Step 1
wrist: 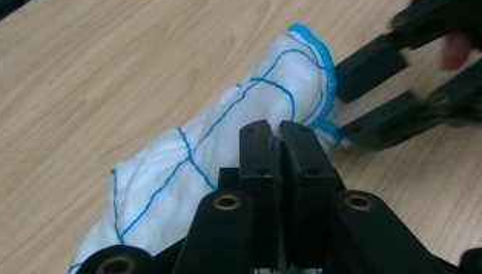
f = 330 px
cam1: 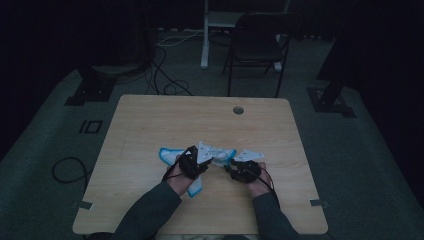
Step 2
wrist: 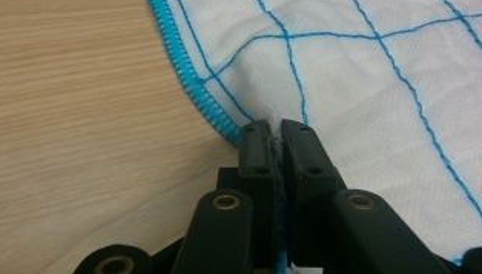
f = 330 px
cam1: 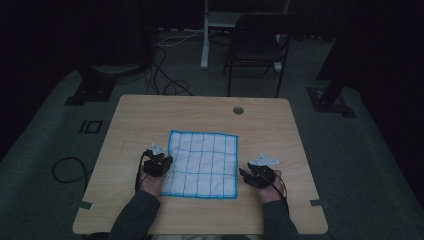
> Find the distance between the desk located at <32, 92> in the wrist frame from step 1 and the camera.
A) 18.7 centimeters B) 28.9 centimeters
B)
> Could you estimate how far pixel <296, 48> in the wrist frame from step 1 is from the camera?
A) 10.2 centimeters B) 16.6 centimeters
B)
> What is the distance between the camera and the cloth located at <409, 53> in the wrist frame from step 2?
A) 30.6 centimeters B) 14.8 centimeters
B)
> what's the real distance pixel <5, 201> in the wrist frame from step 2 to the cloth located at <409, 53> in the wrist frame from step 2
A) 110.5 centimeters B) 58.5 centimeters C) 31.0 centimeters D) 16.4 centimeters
D)
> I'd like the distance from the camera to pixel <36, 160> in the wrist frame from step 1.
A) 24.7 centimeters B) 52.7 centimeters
A)
